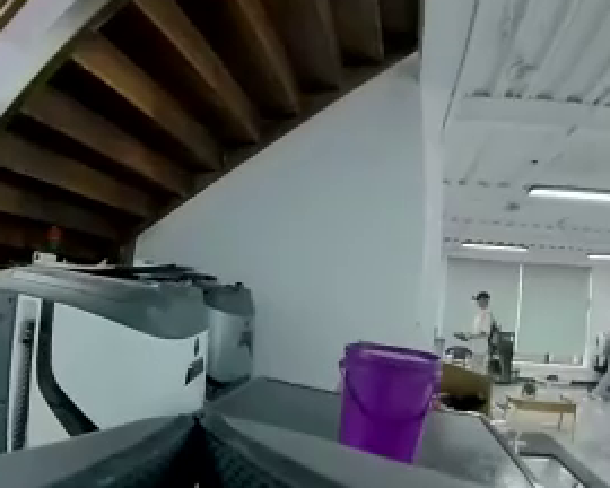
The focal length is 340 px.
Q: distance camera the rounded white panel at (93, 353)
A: Looks like 0.61 m.
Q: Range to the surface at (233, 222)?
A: Its depth is about 1.99 m.
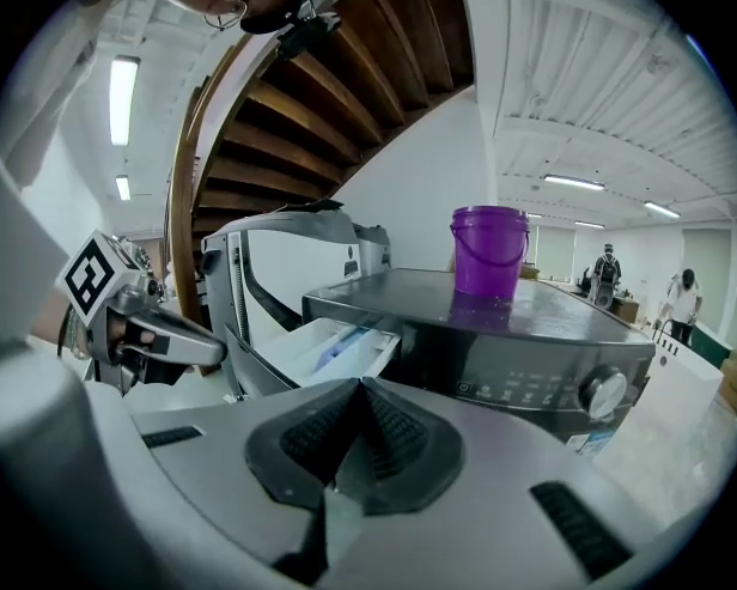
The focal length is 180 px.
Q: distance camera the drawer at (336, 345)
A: Looks like 0.25 m.
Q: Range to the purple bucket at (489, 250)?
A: Its depth is about 0.30 m.
